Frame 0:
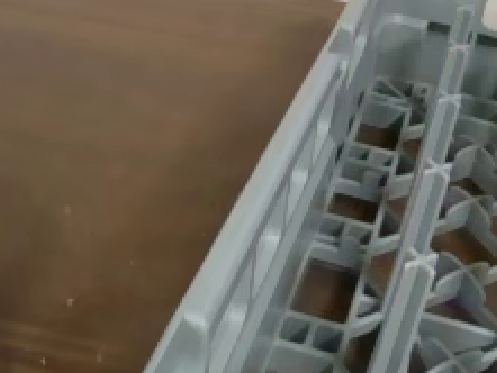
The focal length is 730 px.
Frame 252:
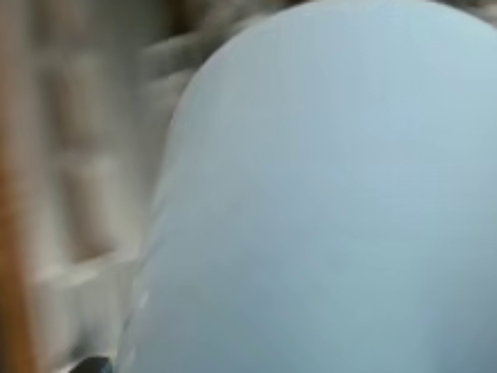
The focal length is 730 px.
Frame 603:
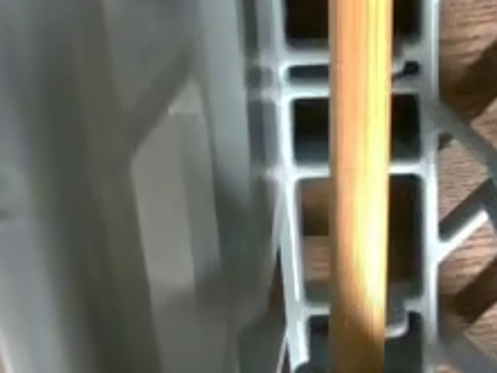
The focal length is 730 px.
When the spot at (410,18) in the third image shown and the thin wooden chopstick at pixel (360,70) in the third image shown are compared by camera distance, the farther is the spot at (410,18) in the third image shown.
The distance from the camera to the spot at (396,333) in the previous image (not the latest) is 7.2 centimeters.
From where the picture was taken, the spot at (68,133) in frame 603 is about 5.1 centimeters away.
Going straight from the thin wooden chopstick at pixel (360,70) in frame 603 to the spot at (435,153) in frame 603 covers 6.4 centimeters.
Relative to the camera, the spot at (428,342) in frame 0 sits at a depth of 29.3 centimeters.
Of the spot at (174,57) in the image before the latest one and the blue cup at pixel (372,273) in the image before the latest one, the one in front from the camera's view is the blue cup at pixel (372,273) in the image before the latest one.
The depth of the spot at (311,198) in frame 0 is 30.9 centimeters.
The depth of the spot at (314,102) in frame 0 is 27.7 centimeters.
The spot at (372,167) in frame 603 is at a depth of 7.8 centimeters.
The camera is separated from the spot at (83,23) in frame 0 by 52.9 centimeters.
